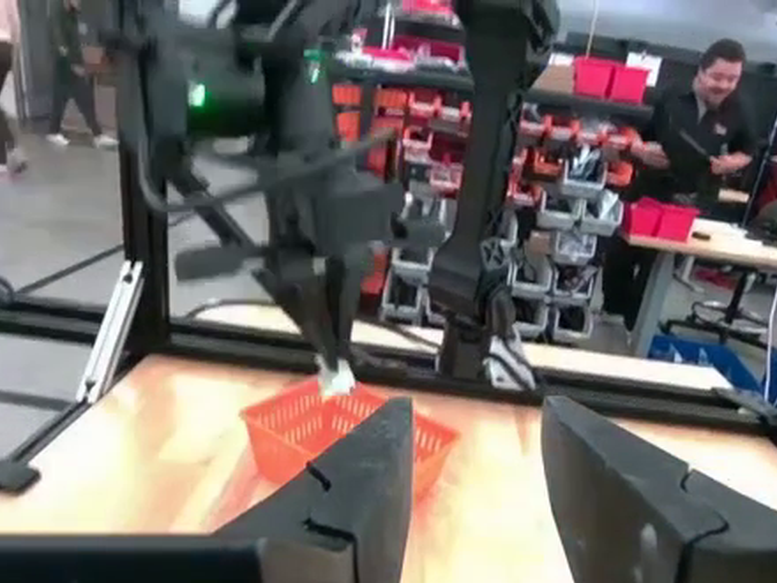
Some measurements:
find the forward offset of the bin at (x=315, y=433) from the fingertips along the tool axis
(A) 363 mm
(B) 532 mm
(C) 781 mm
A
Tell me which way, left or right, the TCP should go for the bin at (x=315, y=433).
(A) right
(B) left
B
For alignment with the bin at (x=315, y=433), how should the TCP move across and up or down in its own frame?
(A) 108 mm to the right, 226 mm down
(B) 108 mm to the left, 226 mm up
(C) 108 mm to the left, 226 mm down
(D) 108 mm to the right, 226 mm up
C
